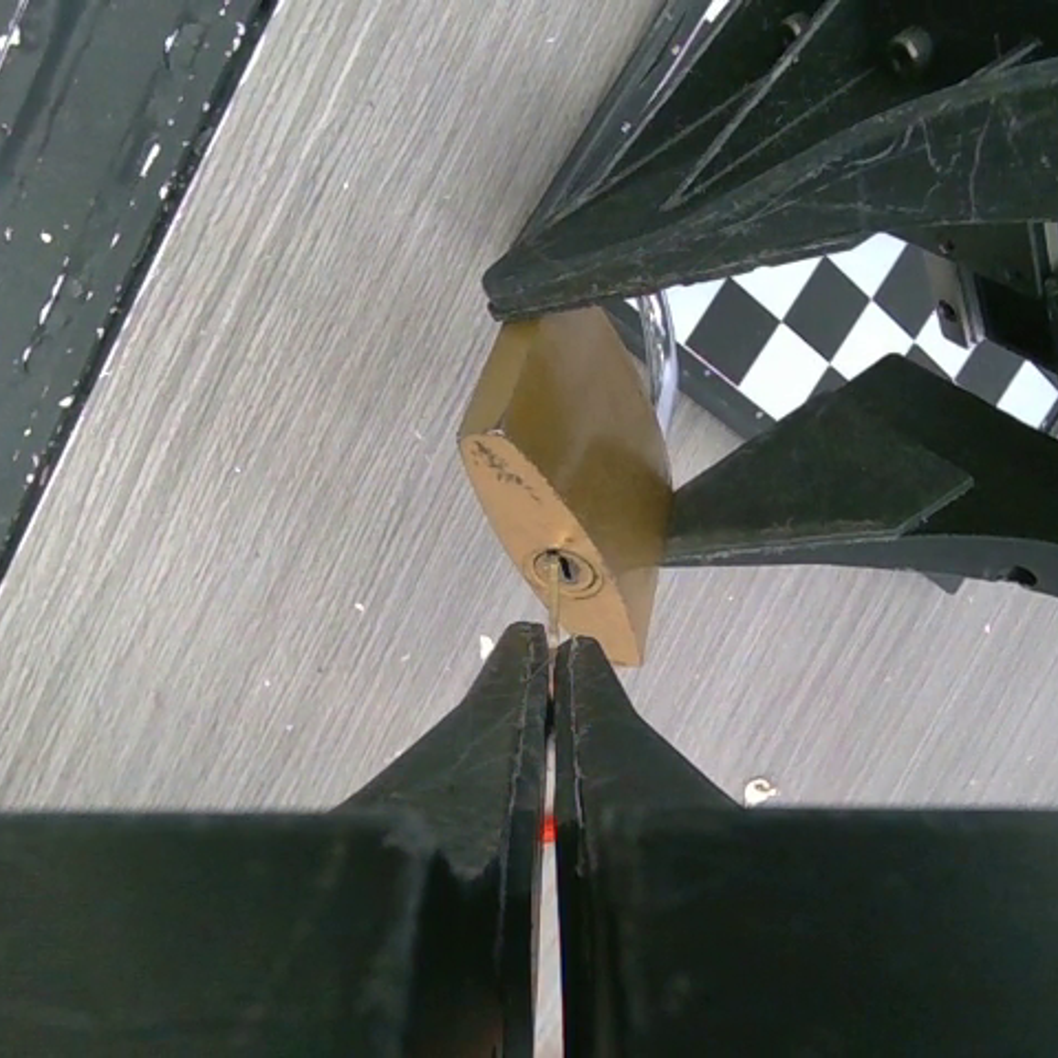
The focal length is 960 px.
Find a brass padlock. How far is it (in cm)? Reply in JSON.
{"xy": [563, 435], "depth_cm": 17.2}
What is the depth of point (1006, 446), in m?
0.20
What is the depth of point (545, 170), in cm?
38.4
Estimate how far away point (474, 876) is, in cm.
4.5
